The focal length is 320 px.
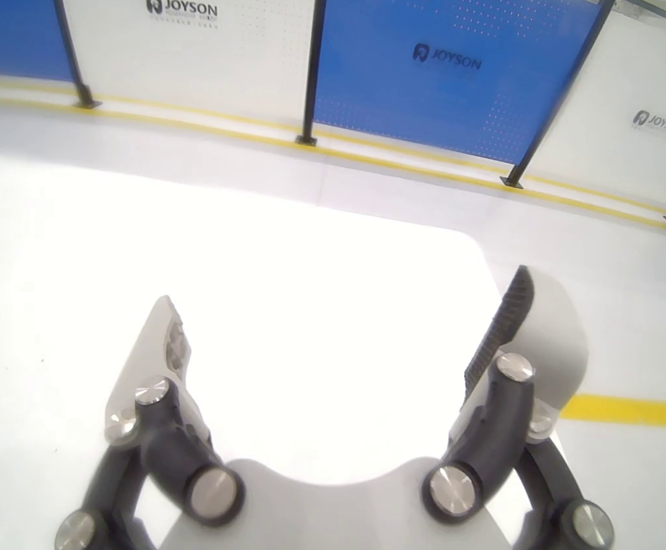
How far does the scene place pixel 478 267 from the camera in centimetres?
37.7

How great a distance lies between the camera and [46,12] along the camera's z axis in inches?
65.50

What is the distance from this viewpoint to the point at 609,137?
73.90 inches

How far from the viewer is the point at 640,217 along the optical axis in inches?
83.40

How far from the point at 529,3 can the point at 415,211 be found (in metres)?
1.207

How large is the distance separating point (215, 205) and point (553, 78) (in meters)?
2.188

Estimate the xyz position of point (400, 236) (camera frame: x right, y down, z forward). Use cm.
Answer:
(8.5, -4.8, 40.1)

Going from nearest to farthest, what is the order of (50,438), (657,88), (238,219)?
(50,438)
(238,219)
(657,88)

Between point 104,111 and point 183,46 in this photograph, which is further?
point 104,111

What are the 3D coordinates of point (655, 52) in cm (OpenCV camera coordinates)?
(178.5, -123.8, 153.8)

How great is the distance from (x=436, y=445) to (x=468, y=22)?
2.095m

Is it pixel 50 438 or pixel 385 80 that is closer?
pixel 50 438

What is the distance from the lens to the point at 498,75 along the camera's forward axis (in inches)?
68.60

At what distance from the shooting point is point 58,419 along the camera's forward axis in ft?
0.655

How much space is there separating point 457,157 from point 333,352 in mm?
2180

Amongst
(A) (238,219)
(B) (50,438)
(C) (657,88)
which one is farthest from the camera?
(C) (657,88)

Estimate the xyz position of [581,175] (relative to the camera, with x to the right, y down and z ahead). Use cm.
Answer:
(171.5, -68.7, 206.8)

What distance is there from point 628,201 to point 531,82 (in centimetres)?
123.2

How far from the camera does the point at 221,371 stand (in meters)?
0.240

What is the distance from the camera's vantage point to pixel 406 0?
5.132ft

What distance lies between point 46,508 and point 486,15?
225.0 cm

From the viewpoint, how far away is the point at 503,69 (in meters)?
1.719

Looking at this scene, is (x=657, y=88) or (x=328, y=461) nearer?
(x=328, y=461)
